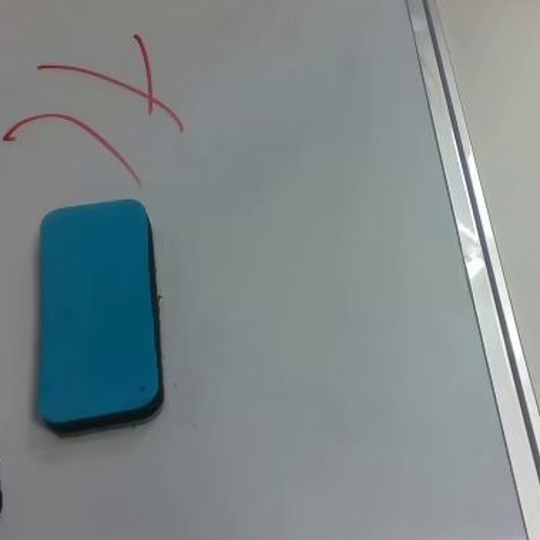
(1) If this photo were mirrored horizontally, on which side of the notes would the gripper appear, left or right?
Solution: left
(2) If the camera pans left, will the eraser drift toward the middle of the frame?
Solution: yes
(3) Which direction, left or right, would the eraser travel in this view if relocated farther from the gripper on the same side?
Solution: left
(4) If the next step is backing off from the notes, which way, left or right in the camera image, should the gripper head?
Solution: right
(5) If the robot must leave behind whichever item appears nearer the top of the photo, which of the notes or the eraser does it take?
Solution: the eraser
